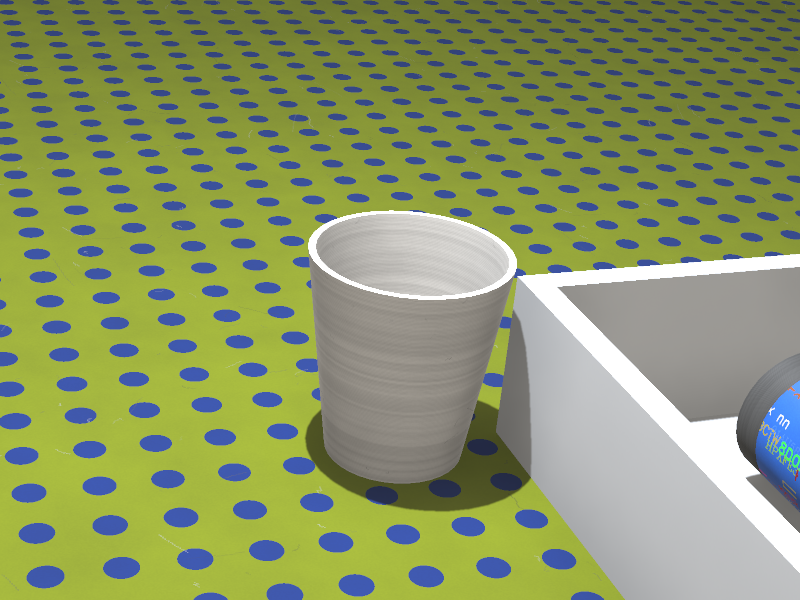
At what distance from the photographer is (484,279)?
2.038 ft

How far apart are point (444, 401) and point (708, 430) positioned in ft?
0.46

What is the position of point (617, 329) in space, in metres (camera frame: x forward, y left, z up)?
(0.637, -0.092, -0.012)

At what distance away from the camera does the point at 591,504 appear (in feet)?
1.89

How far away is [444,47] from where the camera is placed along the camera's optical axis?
3.811 feet

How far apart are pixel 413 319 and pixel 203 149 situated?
0.39 meters

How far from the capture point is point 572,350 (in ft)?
1.90

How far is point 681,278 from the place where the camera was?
636 millimetres

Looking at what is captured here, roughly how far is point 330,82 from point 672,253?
0.32m

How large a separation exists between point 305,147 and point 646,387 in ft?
1.45

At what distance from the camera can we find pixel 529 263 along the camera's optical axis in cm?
81.6

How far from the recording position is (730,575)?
19.16 inches

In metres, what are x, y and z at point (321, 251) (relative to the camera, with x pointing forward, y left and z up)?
(0.607, 0.032, 0.020)

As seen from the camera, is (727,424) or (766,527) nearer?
(766,527)

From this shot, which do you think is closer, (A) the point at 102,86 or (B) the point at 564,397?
(B) the point at 564,397

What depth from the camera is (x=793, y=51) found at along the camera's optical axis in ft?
4.08

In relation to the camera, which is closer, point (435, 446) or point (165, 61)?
point (435, 446)
